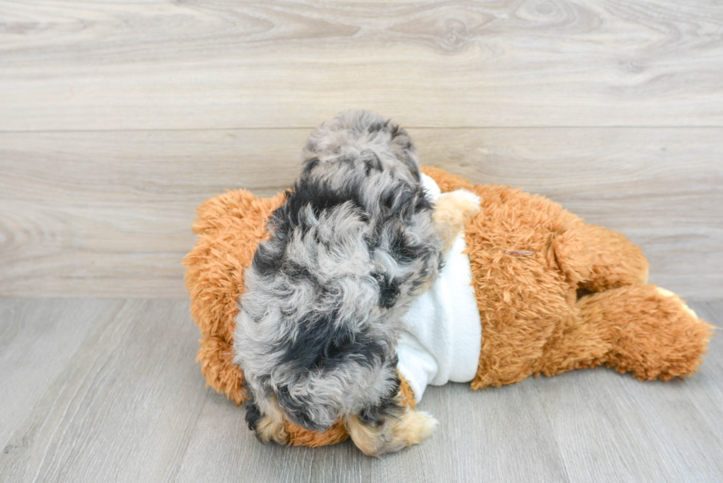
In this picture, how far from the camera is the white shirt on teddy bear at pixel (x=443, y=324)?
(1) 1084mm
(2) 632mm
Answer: 2
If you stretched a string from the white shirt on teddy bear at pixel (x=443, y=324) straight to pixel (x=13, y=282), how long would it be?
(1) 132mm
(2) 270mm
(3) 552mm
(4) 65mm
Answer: 3
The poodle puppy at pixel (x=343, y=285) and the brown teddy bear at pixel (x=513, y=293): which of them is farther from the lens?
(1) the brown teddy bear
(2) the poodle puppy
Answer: 1
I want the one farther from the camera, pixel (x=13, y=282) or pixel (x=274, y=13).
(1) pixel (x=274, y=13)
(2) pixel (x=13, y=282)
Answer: 2
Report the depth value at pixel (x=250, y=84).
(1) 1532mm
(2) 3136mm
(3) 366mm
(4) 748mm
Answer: 4
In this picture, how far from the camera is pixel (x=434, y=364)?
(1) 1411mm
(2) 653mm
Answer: 2
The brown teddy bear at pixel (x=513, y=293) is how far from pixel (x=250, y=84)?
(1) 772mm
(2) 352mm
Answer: 2
